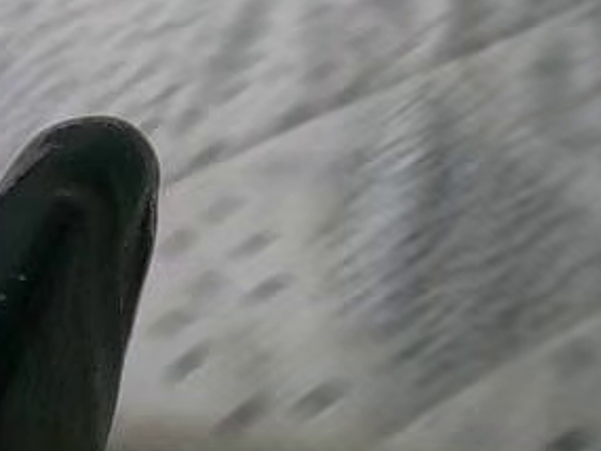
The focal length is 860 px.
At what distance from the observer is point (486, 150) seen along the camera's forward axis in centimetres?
24.9

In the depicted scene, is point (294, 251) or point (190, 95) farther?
point (190, 95)

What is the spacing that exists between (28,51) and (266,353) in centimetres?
15.8

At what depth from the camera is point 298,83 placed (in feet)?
0.909

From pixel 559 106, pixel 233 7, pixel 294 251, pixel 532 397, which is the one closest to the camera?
pixel 532 397

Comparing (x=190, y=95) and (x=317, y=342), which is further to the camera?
(x=190, y=95)

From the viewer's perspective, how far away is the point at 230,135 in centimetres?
26.2

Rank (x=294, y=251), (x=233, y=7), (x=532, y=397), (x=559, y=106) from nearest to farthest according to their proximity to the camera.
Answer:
1. (x=532, y=397)
2. (x=294, y=251)
3. (x=559, y=106)
4. (x=233, y=7)

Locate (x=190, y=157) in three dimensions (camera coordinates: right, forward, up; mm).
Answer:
(-33, 257, 21)

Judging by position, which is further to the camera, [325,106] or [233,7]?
[233,7]

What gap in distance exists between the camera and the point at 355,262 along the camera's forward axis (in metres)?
0.224

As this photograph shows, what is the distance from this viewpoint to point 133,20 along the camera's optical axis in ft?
1.017

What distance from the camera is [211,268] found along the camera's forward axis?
22.7cm

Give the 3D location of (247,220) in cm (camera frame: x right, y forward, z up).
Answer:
(-1.4, 23.8, 0.2)

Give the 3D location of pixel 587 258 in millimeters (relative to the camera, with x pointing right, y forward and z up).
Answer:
(74, 219, -8)

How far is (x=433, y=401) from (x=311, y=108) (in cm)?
10.8

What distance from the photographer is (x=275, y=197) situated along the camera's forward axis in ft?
0.795

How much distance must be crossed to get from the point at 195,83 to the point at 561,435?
6.30 inches

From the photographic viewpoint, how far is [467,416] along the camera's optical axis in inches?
7.61

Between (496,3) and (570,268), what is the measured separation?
12.4cm

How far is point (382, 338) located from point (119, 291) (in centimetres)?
12.4

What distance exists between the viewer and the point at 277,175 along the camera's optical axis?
248 mm

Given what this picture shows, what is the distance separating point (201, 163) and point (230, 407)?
82mm
